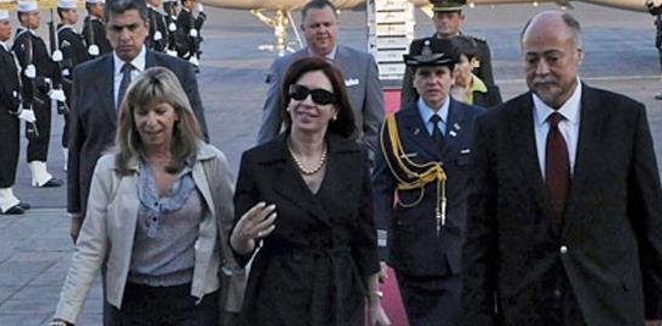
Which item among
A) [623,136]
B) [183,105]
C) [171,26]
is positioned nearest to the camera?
[623,136]

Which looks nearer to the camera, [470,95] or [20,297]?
[470,95]

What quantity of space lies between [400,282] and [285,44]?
18.5 meters

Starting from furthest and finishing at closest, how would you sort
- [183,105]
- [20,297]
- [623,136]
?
[20,297] → [183,105] → [623,136]

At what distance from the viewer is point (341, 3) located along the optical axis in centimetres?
2303

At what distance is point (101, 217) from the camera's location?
15.0 ft

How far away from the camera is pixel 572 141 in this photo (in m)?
3.95

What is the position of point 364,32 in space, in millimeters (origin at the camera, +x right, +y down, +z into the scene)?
(901, -3504, 34221)

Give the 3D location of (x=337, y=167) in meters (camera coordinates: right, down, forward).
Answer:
(0.02, 0.02, 4.50)

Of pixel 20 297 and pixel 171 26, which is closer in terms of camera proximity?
pixel 20 297

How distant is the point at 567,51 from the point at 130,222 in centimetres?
165

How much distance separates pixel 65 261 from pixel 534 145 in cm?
619

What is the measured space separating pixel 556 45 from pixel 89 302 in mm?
5162

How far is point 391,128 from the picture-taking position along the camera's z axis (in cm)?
548

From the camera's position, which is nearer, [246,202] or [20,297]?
[246,202]

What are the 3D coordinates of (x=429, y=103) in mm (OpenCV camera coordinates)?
(420, -256, 5444)

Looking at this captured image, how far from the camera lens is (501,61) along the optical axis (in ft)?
80.4

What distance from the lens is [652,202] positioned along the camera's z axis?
3918 mm

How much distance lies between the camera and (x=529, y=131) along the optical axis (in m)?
3.96

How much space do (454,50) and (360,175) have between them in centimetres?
124

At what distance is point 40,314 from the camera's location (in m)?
8.07

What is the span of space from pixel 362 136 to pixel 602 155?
202 centimetres

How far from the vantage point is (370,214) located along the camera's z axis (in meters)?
4.53
